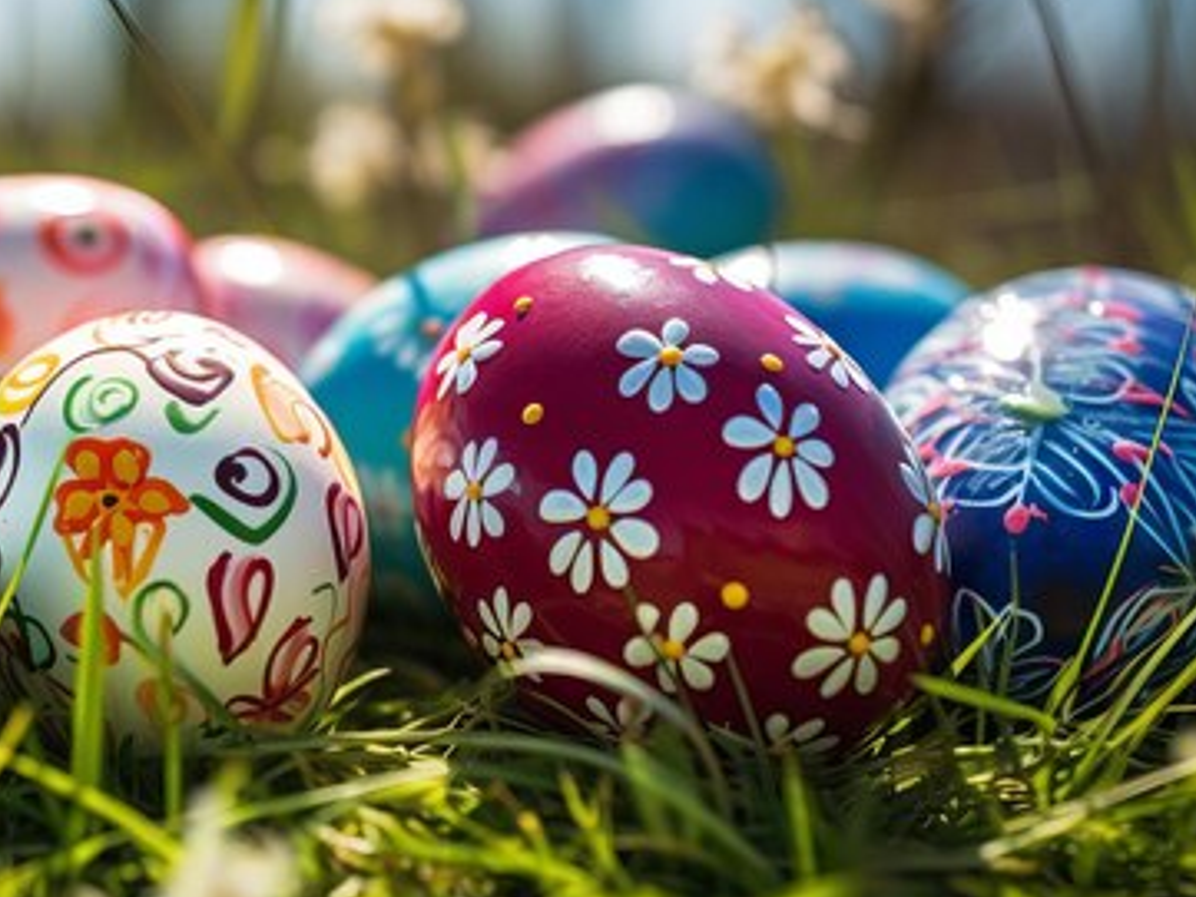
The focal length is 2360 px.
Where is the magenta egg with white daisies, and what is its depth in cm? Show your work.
Location: (677, 498)
Edges: (445, 339), (922, 663)
Size in pixels = sqrt((922 - 445)^2 + (663 - 339)^2) = 577 px
Real size: about 5.4 cm
Depth = focal length * real size / size in pixels = 2360 * 5.4 / 577 = 22.1 cm
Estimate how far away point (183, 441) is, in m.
0.227
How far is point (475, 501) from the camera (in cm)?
22.4
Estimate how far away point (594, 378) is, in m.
0.222
